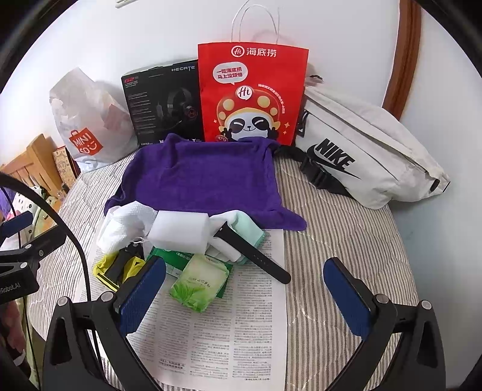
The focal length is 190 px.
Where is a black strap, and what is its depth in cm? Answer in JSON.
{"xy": [256, 256], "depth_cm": 26.9}
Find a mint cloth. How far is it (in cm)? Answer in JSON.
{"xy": [250, 227], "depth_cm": 29.2}
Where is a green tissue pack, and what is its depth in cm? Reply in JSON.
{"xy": [200, 278], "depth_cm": 22.7}
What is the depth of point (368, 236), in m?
0.312
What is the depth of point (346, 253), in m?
0.290
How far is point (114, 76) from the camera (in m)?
0.358
